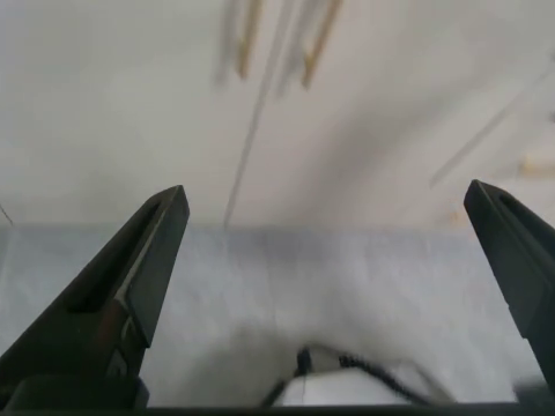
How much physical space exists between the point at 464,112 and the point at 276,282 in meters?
0.58

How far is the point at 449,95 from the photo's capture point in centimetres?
56.5

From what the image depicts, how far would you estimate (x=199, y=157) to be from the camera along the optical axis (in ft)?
2.08

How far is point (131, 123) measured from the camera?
1.794 feet

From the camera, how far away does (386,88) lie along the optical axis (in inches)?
21.22

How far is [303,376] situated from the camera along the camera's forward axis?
0.69 m

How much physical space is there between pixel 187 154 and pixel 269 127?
14.4cm

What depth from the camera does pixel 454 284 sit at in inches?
43.04

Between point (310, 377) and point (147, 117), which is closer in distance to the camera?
point (147, 117)

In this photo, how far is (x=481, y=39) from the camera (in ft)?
1.58

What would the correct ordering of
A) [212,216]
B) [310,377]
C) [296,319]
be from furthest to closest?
[296,319] → [212,216] → [310,377]

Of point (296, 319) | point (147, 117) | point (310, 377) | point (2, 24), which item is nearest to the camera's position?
point (2, 24)

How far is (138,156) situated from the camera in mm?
611

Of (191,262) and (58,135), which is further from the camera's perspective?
(191,262)

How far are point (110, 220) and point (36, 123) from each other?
28.1 cm

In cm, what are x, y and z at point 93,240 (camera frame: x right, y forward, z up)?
(-41.9, 87.1, -7.6)

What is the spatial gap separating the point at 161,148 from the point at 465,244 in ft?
3.25

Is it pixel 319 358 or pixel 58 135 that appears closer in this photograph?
pixel 58 135

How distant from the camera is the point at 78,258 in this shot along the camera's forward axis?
0.85 metres

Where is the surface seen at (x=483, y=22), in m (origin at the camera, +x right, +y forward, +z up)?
(0.262, 0.457, 0.236)

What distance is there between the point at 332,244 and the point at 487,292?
537mm

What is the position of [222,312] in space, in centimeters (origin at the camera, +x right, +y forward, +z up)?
(-12.7, 87.3, -24.5)

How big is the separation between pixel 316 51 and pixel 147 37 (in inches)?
7.61
